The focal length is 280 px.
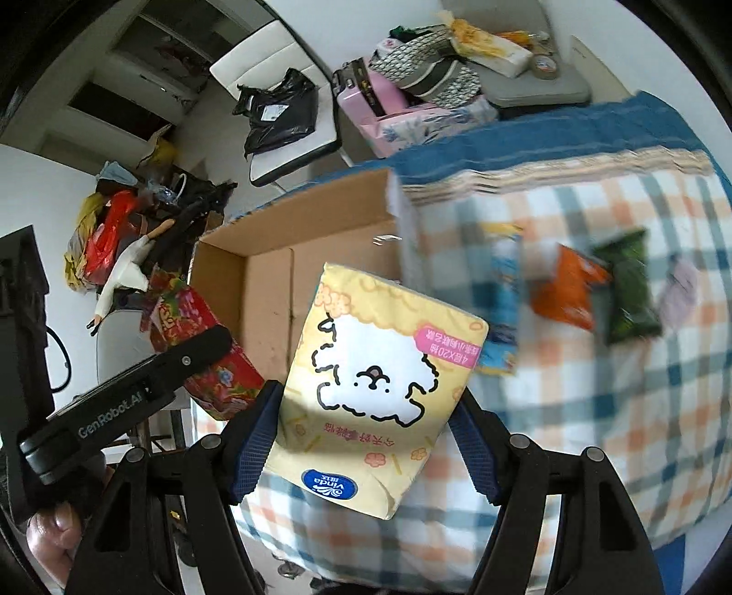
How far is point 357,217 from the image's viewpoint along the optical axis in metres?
0.373

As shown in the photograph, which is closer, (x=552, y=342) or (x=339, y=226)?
(x=552, y=342)

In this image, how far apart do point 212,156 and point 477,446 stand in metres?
2.992

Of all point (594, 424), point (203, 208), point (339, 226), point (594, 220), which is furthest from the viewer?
point (203, 208)

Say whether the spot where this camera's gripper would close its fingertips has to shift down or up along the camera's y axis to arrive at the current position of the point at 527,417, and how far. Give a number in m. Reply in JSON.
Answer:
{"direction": "down", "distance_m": 0.085}

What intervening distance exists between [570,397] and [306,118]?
1.181 meters

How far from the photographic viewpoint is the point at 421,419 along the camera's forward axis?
0.094m

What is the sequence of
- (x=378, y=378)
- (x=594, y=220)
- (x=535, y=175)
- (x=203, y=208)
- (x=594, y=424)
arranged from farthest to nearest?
(x=203, y=208), (x=535, y=175), (x=594, y=220), (x=594, y=424), (x=378, y=378)

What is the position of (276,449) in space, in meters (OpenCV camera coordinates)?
(-0.036, 0.057, 0.103)

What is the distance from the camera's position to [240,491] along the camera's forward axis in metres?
0.063

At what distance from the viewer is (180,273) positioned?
6.197 ft

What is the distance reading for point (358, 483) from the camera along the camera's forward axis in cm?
9.8

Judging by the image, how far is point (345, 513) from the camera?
334mm

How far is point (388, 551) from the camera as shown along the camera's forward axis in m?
0.307

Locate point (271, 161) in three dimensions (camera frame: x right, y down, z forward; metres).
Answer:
(-0.382, -0.617, 1.002)

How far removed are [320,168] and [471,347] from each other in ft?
5.402

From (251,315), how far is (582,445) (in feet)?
1.757

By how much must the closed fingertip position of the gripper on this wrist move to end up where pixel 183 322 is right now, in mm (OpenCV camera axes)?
(-109, -29, 14)

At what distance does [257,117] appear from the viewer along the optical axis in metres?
0.960

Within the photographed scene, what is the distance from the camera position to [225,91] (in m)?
2.519

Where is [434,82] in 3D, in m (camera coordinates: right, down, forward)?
(0.236, -0.769, 0.697)

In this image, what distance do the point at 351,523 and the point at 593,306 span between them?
43.5 cm

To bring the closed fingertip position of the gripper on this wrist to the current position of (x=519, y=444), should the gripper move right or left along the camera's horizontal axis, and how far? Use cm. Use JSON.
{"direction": "right", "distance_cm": 4.6}

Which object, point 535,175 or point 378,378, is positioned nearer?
point 378,378

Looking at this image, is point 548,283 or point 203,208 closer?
point 548,283

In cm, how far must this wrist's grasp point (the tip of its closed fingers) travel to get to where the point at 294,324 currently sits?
31.6

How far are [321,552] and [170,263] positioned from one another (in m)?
2.161
